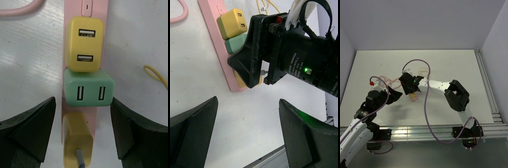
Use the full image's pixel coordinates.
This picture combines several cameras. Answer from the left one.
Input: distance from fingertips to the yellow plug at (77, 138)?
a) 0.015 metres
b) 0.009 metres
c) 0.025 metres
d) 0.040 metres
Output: d)
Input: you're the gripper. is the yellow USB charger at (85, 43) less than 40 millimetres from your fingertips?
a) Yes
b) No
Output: b)
